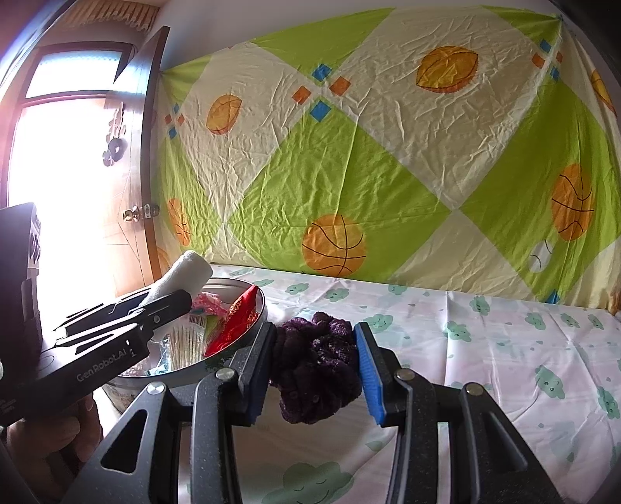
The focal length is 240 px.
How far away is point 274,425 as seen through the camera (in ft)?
0.584

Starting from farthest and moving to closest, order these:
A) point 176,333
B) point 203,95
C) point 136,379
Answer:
point 203,95, point 176,333, point 136,379

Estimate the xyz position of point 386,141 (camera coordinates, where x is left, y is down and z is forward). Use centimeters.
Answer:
(-13.5, -23.3, 38.4)

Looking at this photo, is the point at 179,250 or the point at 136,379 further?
the point at 179,250

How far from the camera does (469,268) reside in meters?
0.406

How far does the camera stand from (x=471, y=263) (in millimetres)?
401

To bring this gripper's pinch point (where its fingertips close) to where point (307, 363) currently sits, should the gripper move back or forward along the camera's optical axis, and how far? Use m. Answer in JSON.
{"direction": "back", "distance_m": 0.027}

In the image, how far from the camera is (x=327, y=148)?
0.437 metres

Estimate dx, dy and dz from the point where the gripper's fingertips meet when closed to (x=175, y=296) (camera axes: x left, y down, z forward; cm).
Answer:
(10.2, -1.5, 2.4)

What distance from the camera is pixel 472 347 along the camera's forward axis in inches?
9.82

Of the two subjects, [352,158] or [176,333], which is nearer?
[176,333]

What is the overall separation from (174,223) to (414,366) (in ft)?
2.756

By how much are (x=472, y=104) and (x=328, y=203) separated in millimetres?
363

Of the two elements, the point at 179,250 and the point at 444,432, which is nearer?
the point at 444,432

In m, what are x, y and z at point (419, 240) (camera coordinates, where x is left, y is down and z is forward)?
(-0.206, -0.051, 0.430)

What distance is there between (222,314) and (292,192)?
1.060ft

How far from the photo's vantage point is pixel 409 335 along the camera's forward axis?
308mm

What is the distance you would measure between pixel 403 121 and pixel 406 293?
1.089 ft

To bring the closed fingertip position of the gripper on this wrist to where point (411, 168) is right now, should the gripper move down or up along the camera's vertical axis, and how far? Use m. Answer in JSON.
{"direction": "up", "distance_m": 0.216}

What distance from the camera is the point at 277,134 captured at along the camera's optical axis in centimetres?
47.3

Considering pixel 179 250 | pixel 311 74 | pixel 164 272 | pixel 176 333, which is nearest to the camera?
pixel 176 333

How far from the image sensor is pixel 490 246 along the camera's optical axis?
37.1cm

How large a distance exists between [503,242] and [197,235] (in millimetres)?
816

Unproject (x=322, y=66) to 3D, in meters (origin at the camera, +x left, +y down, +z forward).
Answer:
(-0.020, -0.432, 0.379)

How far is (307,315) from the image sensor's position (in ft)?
1.276

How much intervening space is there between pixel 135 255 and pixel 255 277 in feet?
2.224

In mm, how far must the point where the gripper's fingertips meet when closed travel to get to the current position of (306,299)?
325
